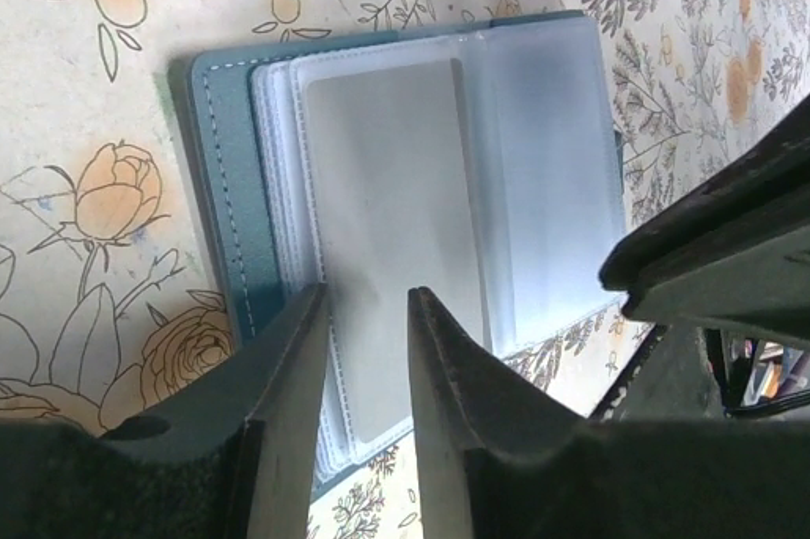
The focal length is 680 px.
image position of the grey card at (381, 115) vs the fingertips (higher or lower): higher
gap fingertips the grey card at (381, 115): 46 millimeters
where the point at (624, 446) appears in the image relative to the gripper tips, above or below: below
